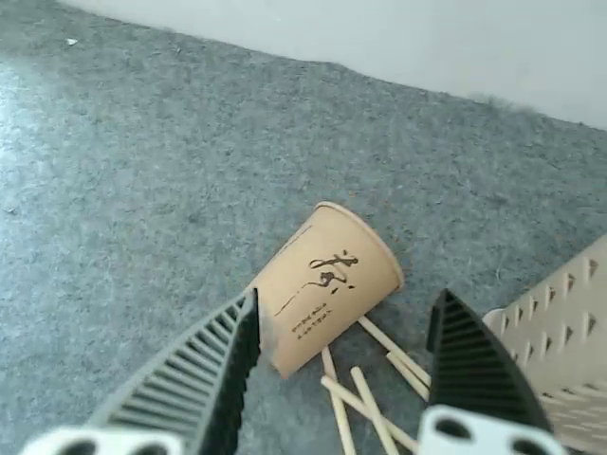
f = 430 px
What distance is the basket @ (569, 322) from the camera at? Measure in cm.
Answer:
18.3
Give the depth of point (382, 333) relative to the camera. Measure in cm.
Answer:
27.0
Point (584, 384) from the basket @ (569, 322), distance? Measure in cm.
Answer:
3.0
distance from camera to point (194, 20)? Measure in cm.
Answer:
40.5
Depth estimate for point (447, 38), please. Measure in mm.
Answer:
363
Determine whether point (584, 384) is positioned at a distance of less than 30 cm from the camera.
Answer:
yes
